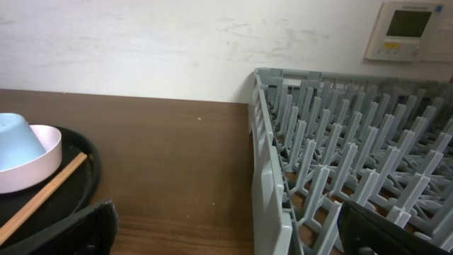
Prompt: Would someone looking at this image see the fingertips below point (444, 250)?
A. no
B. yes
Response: A. no

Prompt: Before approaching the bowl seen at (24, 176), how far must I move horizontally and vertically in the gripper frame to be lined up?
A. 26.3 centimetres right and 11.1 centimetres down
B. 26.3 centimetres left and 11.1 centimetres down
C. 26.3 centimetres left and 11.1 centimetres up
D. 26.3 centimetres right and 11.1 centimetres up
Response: B. 26.3 centimetres left and 11.1 centimetres down

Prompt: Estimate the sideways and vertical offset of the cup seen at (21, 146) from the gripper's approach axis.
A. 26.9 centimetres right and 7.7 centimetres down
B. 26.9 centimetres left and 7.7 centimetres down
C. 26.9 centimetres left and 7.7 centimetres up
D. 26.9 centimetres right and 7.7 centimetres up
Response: B. 26.9 centimetres left and 7.7 centimetres down

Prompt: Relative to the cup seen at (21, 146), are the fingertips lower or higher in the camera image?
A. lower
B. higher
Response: A. lower

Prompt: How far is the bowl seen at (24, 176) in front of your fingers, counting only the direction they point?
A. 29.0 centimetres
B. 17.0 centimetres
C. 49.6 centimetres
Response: B. 17.0 centimetres

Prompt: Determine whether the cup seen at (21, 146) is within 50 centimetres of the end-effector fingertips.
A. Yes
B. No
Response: A. Yes

